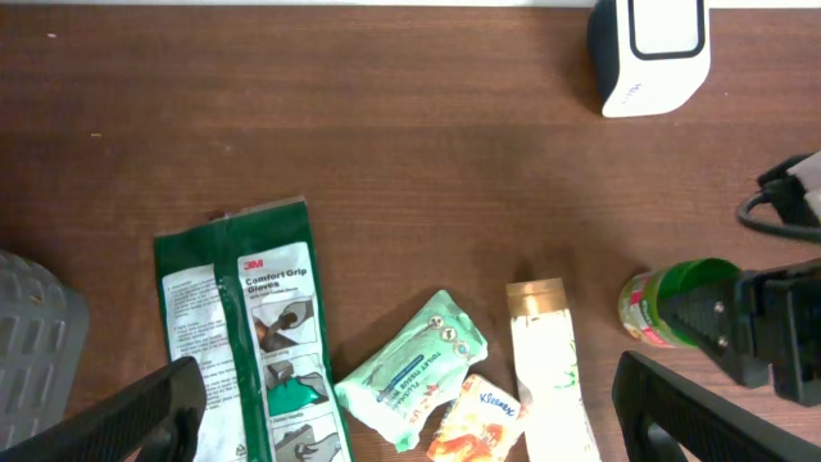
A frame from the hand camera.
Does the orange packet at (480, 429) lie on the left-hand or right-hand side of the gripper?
The orange packet at (480, 429)? right.
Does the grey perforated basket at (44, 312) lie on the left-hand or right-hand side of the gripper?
The grey perforated basket at (44, 312)? left.
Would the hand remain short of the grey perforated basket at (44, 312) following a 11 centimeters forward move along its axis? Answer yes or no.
yes
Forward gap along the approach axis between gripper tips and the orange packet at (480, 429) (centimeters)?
The orange packet at (480, 429): 15.6 centimeters.
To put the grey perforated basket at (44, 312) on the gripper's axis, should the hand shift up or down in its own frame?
Move the gripper down.
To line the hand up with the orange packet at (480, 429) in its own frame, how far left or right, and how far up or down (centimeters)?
Move 5.4 centimeters right and 21.3 centimeters down.
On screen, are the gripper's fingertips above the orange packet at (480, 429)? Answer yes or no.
Yes.
